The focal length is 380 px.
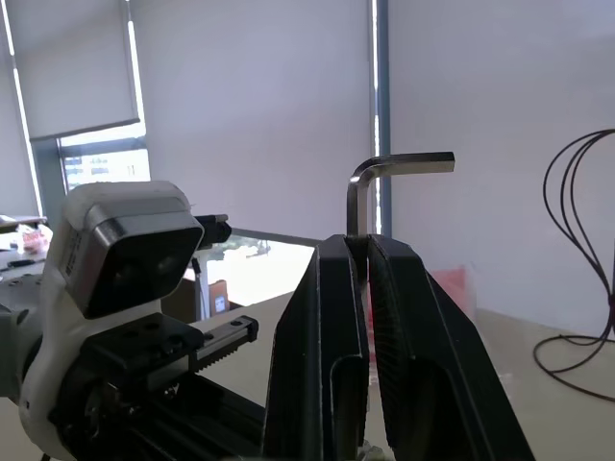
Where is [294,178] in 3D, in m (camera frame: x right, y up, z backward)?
(-0.021, 0.128, -0.951)

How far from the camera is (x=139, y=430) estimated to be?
0.398 ft

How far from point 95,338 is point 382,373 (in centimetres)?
11.2

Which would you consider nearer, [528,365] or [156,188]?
[156,188]

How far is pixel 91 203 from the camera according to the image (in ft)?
0.379

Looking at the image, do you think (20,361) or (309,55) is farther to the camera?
(309,55)

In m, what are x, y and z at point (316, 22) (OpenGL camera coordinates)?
(0.031, 0.474, -0.862)

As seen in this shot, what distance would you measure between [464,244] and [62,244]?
2.486ft

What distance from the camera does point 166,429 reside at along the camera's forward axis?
121mm

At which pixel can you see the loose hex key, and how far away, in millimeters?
(357, 204), 105 millimeters

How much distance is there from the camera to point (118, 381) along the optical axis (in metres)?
0.123

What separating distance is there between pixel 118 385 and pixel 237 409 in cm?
4.0

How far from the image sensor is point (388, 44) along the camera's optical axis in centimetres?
80.2

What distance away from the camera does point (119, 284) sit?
0.127 meters

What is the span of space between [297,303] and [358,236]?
1.28 inches

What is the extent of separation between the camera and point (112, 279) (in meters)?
0.123

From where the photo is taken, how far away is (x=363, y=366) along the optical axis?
0.060m

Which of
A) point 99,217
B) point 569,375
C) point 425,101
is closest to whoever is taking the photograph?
point 99,217
